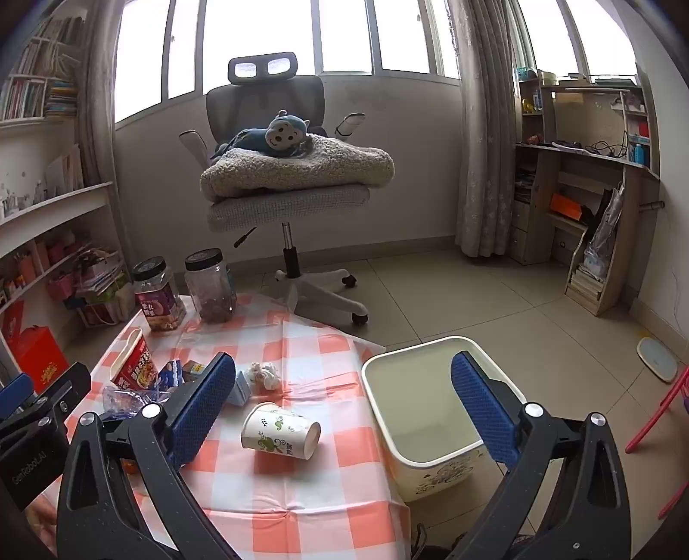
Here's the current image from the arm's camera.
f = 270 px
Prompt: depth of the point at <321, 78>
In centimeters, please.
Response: About 109.8 centimeters from the camera.

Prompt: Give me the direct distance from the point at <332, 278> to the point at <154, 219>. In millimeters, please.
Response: My estimate is 1089 millimeters.

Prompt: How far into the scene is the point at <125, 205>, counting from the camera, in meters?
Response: It's 1.113 meters away.

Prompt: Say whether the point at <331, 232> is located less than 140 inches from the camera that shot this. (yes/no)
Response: Yes.

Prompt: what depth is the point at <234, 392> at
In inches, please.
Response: The depth is 13.5 inches.

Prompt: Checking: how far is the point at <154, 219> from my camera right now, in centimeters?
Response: Looks like 120.4 centimeters.

